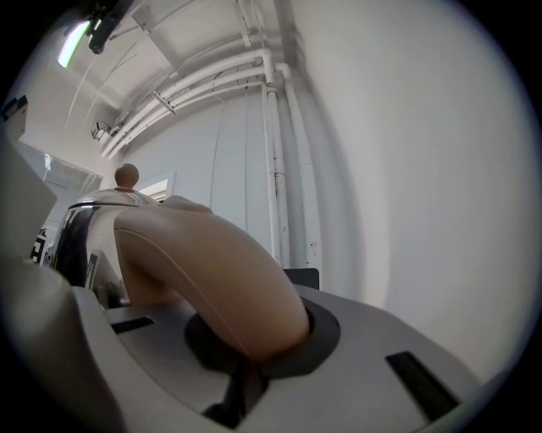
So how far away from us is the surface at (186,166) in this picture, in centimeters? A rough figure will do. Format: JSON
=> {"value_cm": 106}
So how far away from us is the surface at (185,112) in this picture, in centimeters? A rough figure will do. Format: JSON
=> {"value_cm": 126}
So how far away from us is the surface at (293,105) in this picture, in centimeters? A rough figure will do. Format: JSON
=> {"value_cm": 88}
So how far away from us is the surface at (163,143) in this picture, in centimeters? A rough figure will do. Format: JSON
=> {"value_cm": 123}
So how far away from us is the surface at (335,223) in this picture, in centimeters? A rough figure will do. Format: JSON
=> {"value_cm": 77}
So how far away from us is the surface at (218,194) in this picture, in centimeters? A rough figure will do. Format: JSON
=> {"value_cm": 94}
